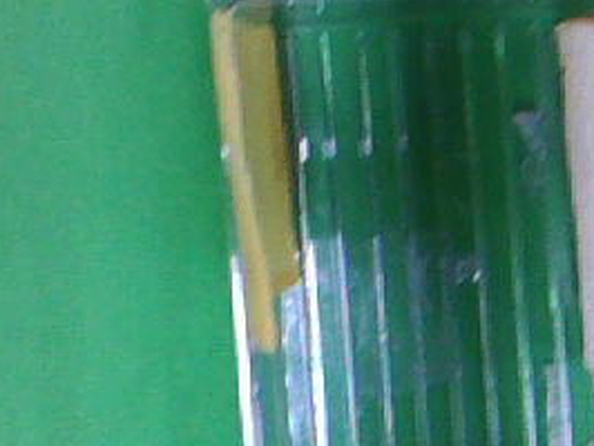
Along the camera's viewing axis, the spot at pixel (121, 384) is 347 mm out.
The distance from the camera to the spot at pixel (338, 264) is 341 mm.
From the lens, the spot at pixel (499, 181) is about 337 mm away.
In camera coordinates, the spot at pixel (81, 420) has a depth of 349 mm.
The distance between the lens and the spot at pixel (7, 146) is 341 mm.
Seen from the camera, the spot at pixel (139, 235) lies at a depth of 343 mm.
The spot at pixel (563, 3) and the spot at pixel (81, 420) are 195 mm apart.
